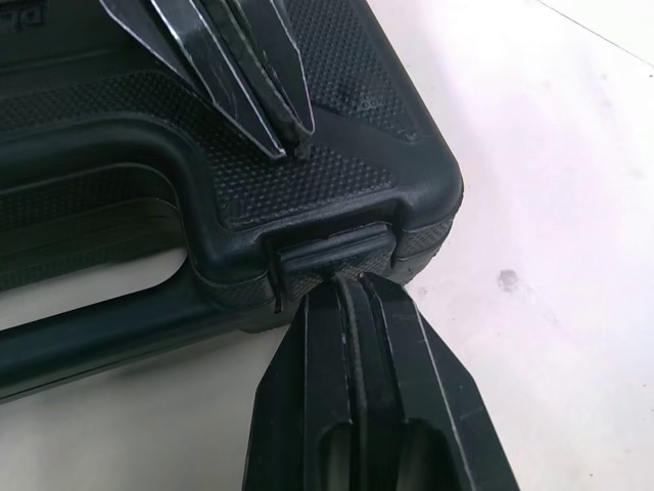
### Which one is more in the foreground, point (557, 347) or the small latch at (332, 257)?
The small latch at (332, 257), I think.

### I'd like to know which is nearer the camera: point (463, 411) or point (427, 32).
It's point (463, 411).

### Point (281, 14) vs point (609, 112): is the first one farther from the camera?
Nope

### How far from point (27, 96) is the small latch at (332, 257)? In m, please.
Roughly 0.08 metres.

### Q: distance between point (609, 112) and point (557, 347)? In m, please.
Approximately 0.11 metres.

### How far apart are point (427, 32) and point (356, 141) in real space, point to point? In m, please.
0.12 metres or so.

